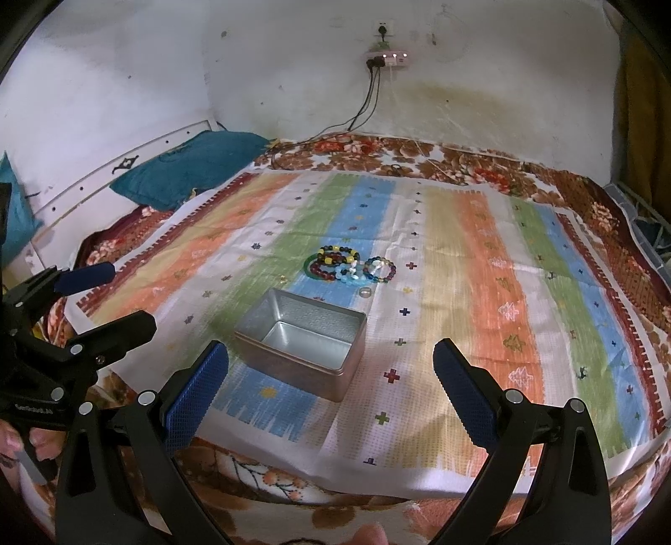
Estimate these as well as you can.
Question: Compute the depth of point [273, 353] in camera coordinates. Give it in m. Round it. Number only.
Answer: 0.27

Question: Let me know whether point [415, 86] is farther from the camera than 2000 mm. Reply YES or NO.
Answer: NO

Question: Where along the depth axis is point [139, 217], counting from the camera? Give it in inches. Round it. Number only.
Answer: 28

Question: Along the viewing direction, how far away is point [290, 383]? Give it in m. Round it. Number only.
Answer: 0.30

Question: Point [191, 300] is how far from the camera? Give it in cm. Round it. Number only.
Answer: 42

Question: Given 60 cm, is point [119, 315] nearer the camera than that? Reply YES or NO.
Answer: YES

